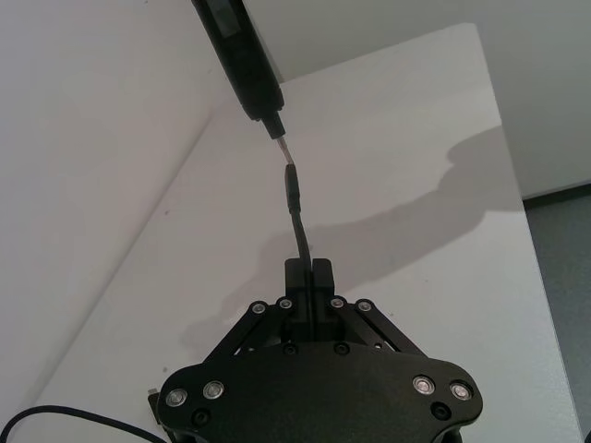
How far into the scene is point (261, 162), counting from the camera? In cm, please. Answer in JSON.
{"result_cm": 55.6}
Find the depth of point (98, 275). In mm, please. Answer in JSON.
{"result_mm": 469}
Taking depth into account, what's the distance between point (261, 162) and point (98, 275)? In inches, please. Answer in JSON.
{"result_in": 10.8}
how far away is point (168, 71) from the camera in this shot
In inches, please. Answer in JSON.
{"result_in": 25.7}
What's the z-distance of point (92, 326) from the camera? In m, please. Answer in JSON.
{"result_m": 0.392}
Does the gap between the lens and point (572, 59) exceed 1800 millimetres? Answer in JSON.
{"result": false}
